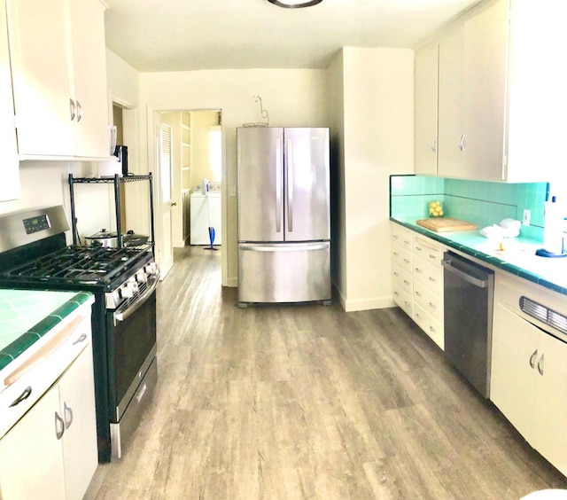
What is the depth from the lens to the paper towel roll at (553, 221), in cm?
253.9
